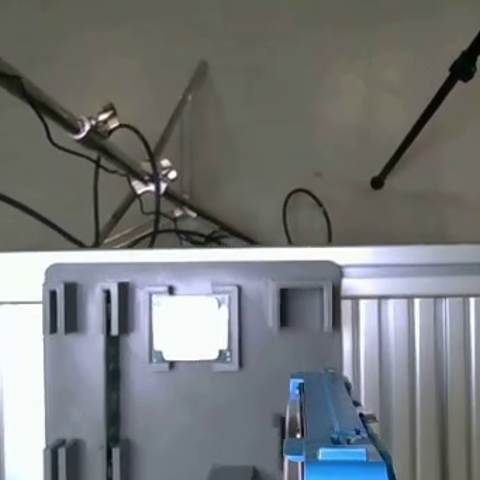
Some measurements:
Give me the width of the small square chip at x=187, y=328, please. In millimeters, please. Around 51 mm, I'd say.
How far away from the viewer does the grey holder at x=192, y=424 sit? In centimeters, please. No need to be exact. The depth is 39 cm.
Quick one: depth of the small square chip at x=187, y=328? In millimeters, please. 373 mm.
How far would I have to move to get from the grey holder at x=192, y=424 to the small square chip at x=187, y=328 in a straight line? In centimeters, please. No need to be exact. I'd say 7 cm.
